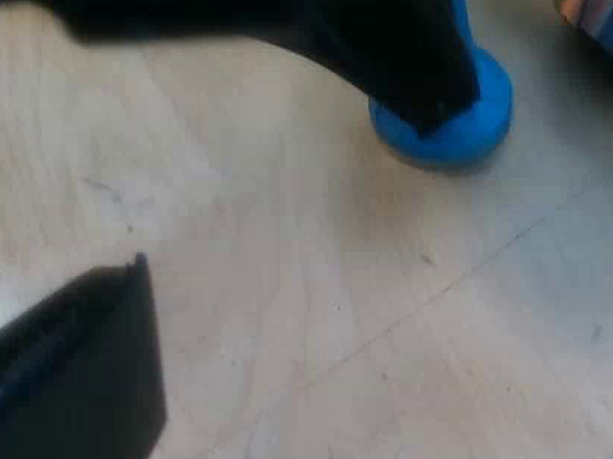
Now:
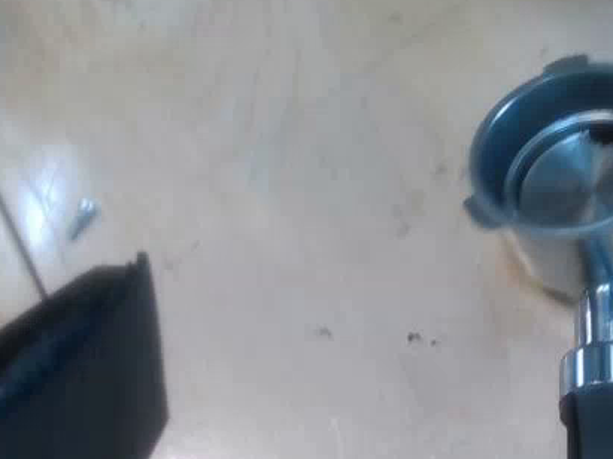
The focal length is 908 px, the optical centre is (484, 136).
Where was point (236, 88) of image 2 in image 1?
[235, 337]
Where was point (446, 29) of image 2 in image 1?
[486, 285]
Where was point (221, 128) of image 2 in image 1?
[213, 394]
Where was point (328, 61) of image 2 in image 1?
[346, 313]
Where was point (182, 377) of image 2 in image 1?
out of view
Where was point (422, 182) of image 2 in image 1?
out of view
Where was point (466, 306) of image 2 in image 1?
out of view
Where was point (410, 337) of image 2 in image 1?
out of view
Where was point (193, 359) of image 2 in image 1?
out of view
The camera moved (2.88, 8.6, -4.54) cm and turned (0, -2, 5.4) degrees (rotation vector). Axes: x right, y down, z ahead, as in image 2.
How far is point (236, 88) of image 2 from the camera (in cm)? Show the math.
In image 1: (235, 337)
Lens distortion: small
Corrected for the turn = (235, 337) rotated by (0, 2, -5.4) degrees = (288, 356)
Shift in y = 356 - 88 = 268 px
Pixels from centre = 356 - 136 = 220 px
Depth = (focal length × move down - pixels from centre × move ahead) / shift = (908 × 8.6 - 220 × (-4.54)) / 268 = (7808.8 - (-998.8)) / 268 = 8807.6 / 268 = 32.9 cm
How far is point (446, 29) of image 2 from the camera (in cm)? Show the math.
In image 1: (486, 285)
Lens distortion: small
Corrected for the turn = (486, 285) rotated by (0, 2, -5.4) degrees = (532, 283)
Shift in y = 283 - 29 = 254 px
Pixels from centre = 283 - 136 = 147 px
Depth = (focal length × move down - pixels from centre × move ahead) / shift = (908 × 8.6 - 147 × (-4.54)) / 254 = (7808.8 - (-667.38)) / 254 = 8476.18 / 254 = 33.4 cm
